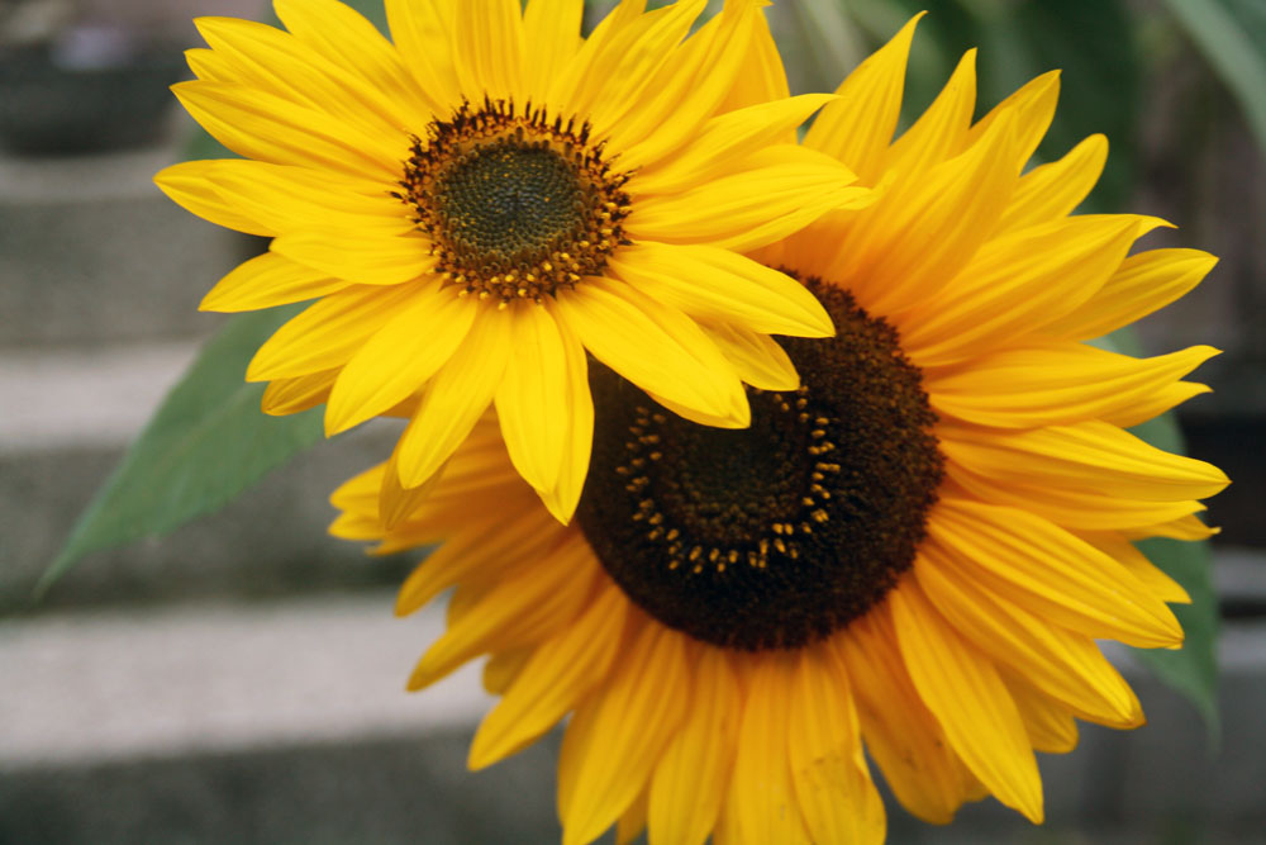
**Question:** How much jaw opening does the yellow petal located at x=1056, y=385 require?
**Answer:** 17 millimeters

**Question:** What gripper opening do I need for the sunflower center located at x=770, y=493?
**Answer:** 83 millimeters

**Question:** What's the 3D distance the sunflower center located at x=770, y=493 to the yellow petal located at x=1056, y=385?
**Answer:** 70 millimeters

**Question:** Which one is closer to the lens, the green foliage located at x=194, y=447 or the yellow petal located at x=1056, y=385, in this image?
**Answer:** the yellow petal

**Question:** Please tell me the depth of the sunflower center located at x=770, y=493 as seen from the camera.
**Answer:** 366 millimeters

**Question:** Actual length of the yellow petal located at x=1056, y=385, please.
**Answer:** 61 millimeters

